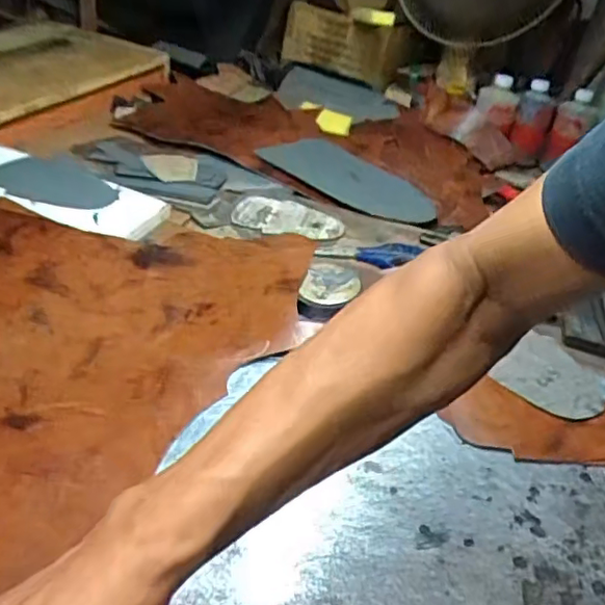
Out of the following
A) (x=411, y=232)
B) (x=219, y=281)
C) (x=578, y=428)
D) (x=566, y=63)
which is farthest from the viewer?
(x=566, y=63)

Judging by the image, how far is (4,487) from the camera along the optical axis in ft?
1.427

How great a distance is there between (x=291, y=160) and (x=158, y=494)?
0.785m

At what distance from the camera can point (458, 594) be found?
1.345 feet

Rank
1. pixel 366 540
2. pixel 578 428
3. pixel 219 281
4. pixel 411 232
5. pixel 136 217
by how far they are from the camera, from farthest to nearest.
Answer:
pixel 411 232
pixel 136 217
pixel 219 281
pixel 578 428
pixel 366 540

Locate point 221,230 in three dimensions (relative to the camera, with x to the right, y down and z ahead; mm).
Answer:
(-107, -96, 829)

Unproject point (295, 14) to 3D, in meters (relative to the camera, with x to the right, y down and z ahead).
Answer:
(-0.013, -0.571, 1.233)

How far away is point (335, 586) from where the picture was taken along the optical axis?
40.6 cm

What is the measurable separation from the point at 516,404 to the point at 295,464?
1.010 ft

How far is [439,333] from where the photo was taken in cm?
33.3

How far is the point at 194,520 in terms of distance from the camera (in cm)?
28.8

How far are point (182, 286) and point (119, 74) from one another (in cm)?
61.5

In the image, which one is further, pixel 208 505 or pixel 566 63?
pixel 566 63

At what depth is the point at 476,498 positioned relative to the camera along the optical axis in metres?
0.476

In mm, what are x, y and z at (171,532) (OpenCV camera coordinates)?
(-60, 105, 286)

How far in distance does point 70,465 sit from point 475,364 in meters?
0.301

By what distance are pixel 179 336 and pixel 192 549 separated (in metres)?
0.336

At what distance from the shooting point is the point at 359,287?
2.179 feet

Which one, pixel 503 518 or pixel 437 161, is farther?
pixel 437 161

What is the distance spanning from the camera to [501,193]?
101.4 centimetres

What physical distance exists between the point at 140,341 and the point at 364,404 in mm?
326

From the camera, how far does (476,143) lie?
44.79 inches
